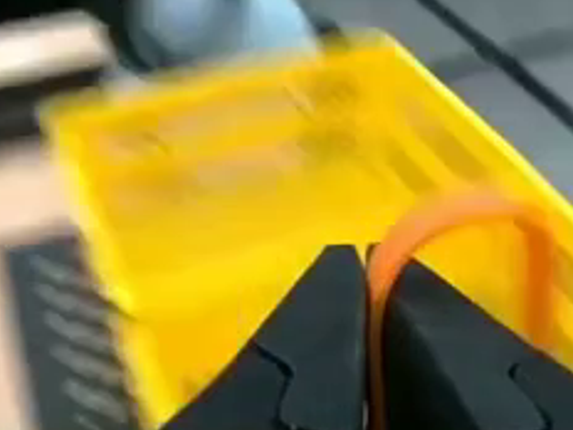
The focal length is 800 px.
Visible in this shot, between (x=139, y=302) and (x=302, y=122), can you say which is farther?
(x=302, y=122)

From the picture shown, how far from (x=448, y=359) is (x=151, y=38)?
48.3cm

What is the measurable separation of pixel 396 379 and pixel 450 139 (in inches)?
9.63

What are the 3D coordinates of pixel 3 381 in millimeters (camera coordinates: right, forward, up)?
(-164, 473, -96)

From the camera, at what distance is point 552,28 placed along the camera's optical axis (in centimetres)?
246.8

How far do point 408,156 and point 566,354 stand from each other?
0.359ft

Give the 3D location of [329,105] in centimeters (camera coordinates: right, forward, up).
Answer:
(1.9, 35.2, 4.9)

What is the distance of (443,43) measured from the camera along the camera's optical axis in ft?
7.88

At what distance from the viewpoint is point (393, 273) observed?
0.10 meters

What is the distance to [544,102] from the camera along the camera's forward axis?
217.1 cm

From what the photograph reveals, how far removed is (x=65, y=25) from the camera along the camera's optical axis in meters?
0.75

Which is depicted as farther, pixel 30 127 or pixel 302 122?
pixel 30 127

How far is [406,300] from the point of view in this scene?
0.09 meters

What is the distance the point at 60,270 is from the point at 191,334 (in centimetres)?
10.2

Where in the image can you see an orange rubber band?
(468, 240)

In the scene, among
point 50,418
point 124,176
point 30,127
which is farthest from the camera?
point 30,127

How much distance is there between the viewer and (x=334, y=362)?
0.07m

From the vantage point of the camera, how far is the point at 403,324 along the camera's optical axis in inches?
3.25
